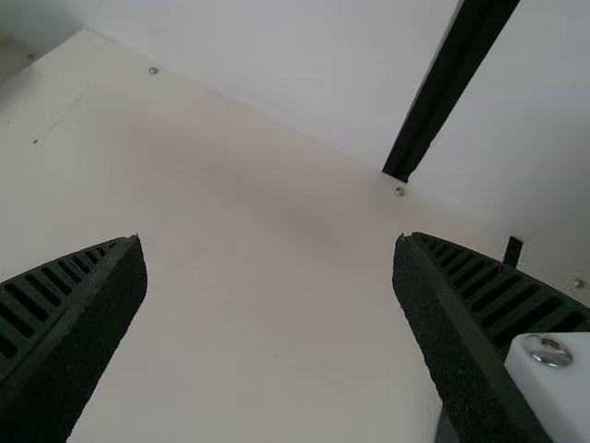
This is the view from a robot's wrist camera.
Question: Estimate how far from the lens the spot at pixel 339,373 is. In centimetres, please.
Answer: The camera is 39.4 centimetres from the spot at pixel 339,373.

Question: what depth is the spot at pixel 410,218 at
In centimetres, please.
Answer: It's roughly 49.2 centimetres from the lens.

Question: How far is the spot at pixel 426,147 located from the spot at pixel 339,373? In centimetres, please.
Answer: Best guess: 28.8 centimetres.

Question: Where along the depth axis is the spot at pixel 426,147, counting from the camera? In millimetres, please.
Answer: It's 451 millimetres away.

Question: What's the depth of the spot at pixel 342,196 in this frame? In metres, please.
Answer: Maybe 0.500 metres.

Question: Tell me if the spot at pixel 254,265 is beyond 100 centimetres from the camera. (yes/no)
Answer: no

